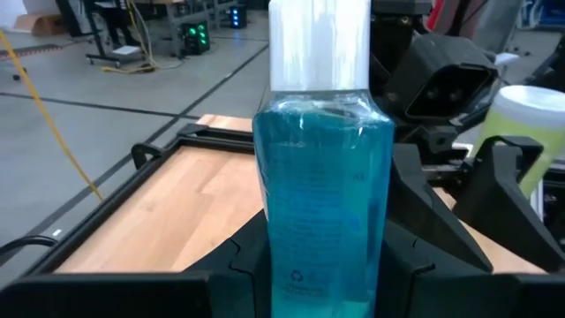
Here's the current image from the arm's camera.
Operator: Estimate how far from the lens the surface at [15, 30] is. [meters] Round it. Number only.
Robot: 5.0
Operator: need distance the white cap located at [320, 46] to the surface at [148, 101]
[meters] Round it. Number only.
Robot: 3.4
Operator: Distance of the surface at [144, 67] from the lens (meters)? Round it. Number only.
Robot: 3.9
Operator: Camera distance of the surface at [128, 167] (meters)? Round it. Number only.
Robot: 2.1
Operator: Which of the surface at [96, 150] and the surface at [291, 106] is the camera farther from?
Robot: surface at [96, 150]
Operator: Determine the additional camera distance of the surface at [60, 206] over the white cap located at [320, 46]. [meters] Round it. Number only.
Robot: 1.7
